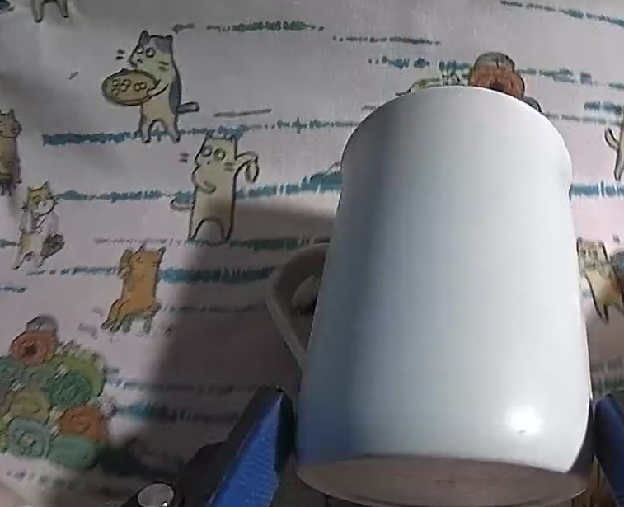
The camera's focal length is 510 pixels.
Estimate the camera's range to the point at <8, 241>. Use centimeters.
The depth is 23.1 centimeters.
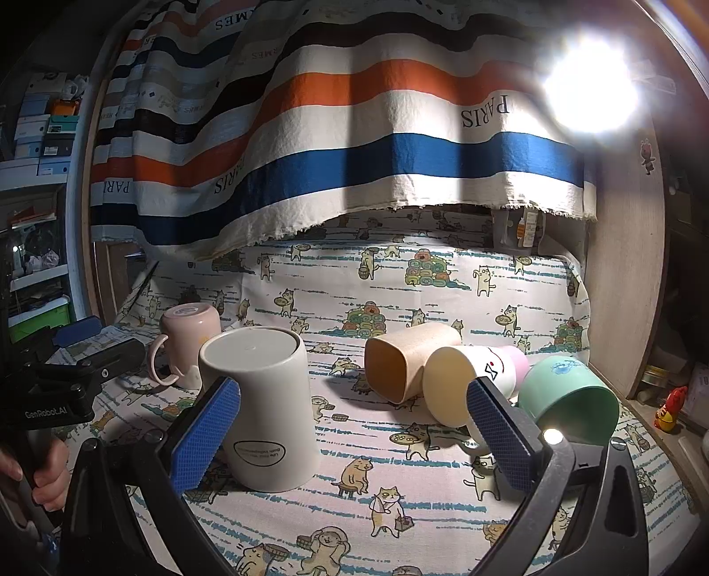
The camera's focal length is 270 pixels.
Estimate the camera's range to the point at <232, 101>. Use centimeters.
The depth is 39.7 centimeters.
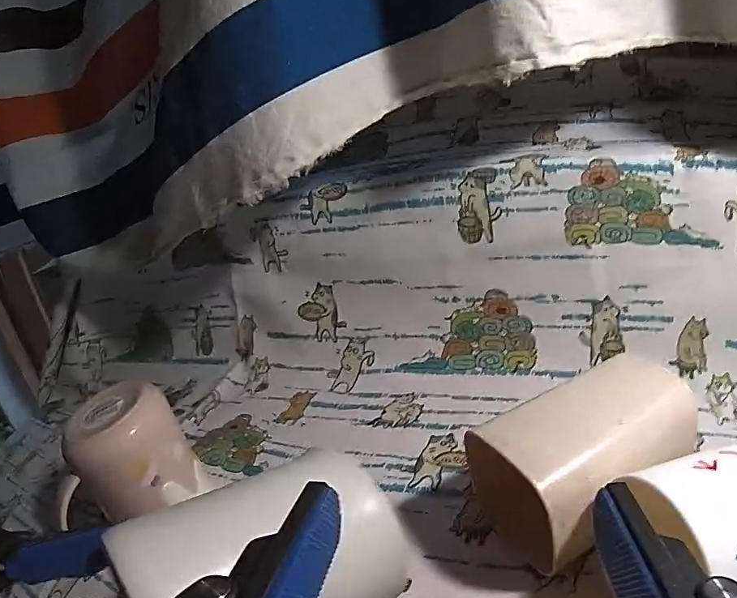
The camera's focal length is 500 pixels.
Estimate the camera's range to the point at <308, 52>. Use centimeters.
The depth is 28.1 centimeters.
